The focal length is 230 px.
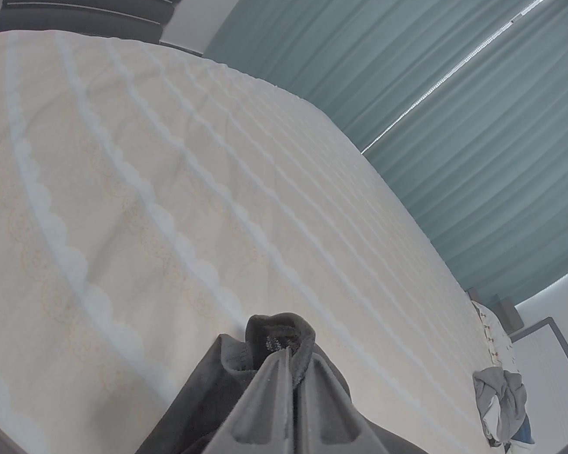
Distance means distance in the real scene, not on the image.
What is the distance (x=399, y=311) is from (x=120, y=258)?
1.320 ft

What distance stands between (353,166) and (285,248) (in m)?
0.66

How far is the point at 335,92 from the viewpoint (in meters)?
1.40

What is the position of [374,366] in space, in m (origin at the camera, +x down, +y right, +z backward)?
(0.163, 0.106, -0.225)

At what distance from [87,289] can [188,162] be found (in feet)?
0.53

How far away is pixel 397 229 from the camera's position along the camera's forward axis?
695 millimetres

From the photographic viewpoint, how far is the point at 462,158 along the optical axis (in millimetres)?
1167

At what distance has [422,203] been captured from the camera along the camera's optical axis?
137.5 cm

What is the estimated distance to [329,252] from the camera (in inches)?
12.08

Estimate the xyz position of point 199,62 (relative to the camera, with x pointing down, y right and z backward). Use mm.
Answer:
(-366, -188, -426)

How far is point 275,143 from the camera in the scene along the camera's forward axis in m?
0.42

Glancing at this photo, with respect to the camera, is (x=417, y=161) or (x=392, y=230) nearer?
(x=392, y=230)

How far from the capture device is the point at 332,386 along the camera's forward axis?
0.06 meters

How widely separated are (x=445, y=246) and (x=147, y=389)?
1.77 m

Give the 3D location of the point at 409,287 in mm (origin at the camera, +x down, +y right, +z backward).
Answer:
(133, 279, -447)

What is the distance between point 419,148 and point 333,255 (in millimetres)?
1373

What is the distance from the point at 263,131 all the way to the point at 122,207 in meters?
0.32

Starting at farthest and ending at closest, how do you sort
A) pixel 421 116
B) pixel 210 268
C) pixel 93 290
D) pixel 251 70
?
pixel 251 70 > pixel 421 116 > pixel 210 268 > pixel 93 290

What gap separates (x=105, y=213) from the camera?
0.14m

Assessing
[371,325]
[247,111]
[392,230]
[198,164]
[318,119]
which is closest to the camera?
[198,164]

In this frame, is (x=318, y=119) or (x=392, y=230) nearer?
(x=392, y=230)

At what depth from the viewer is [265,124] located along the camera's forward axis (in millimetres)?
451

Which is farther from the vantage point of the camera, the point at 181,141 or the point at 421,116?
the point at 421,116
